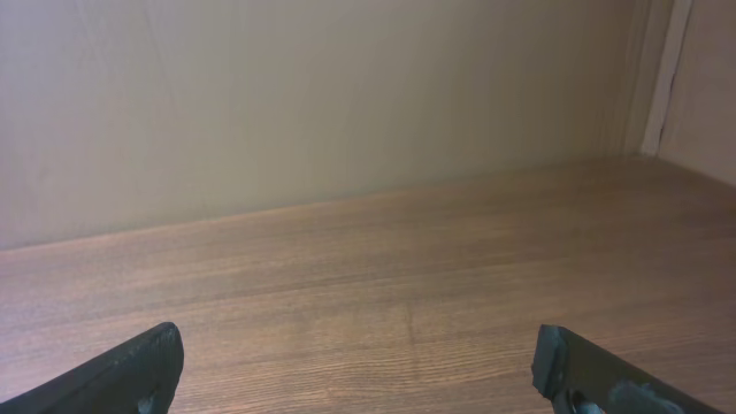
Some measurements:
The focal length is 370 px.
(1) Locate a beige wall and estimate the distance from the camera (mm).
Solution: <344, 104>, 594 mm
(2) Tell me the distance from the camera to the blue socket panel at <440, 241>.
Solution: No blue socket panel visible.
